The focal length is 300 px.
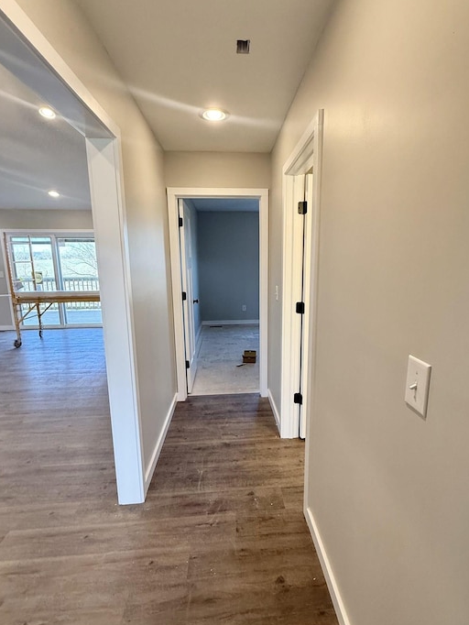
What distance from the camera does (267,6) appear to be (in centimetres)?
119

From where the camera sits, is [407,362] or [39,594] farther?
[39,594]

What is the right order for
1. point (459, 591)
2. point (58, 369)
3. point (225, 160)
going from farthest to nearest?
point (58, 369), point (225, 160), point (459, 591)

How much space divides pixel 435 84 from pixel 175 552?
204 cm

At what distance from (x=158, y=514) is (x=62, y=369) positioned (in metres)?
3.12

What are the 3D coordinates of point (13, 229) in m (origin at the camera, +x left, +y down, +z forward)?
(4.22, -1.59, 6.10)

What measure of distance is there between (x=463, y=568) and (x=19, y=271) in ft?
25.3

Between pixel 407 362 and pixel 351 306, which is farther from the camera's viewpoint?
pixel 351 306

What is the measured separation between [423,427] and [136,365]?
4.88ft

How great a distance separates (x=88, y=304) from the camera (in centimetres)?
706

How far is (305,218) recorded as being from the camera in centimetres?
211

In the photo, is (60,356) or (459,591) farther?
(60,356)

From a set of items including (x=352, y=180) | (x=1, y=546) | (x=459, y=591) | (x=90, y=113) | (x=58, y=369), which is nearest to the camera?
(x=459, y=591)

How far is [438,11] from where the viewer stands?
0.58 metres

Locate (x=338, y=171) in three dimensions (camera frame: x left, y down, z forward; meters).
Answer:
(-0.40, -0.54, 1.13)

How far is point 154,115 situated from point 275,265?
139 cm

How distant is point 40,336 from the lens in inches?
234

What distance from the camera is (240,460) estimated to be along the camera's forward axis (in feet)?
7.14

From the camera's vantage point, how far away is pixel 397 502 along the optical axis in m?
0.76

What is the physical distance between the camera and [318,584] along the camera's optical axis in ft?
4.33

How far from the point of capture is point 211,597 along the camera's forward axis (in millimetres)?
1302

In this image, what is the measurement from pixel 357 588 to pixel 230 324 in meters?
5.44

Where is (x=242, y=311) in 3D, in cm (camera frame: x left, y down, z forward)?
(-20, -2, 642)
